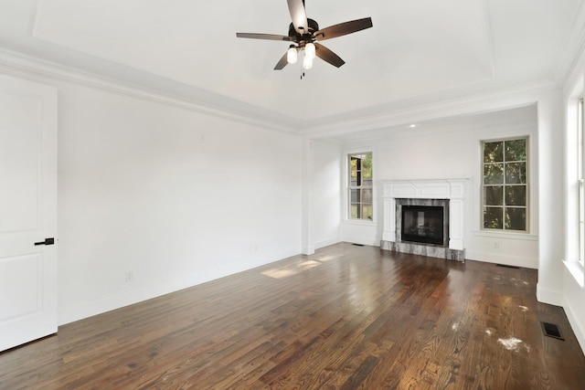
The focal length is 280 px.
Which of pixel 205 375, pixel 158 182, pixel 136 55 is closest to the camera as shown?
pixel 205 375

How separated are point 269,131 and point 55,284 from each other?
387 centimetres

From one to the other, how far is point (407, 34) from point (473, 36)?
71cm

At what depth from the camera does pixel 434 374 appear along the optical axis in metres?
2.17

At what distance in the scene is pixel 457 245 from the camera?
5590 mm

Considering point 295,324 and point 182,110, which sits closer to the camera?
point 295,324

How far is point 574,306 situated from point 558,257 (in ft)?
2.69

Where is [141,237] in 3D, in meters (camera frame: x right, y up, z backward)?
(-1.97, -0.56, -3.62)

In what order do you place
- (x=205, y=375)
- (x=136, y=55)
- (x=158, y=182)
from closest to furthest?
1. (x=205, y=375)
2. (x=136, y=55)
3. (x=158, y=182)

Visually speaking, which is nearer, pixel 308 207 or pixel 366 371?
pixel 366 371

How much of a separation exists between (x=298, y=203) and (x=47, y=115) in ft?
14.2

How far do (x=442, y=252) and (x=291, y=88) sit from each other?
445cm

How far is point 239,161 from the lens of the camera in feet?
15.8

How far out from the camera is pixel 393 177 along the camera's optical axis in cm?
657

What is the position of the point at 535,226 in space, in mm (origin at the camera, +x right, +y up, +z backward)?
(4332, -555, -4957)

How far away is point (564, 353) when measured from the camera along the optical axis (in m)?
2.41

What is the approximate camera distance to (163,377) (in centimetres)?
214

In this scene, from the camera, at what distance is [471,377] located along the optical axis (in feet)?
6.97

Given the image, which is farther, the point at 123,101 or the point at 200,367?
the point at 123,101

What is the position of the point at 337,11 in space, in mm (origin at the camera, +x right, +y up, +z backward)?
(494, 2007, -3033)

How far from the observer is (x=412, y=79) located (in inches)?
150

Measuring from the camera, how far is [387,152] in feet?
21.9

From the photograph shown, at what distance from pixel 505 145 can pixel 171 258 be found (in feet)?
20.6
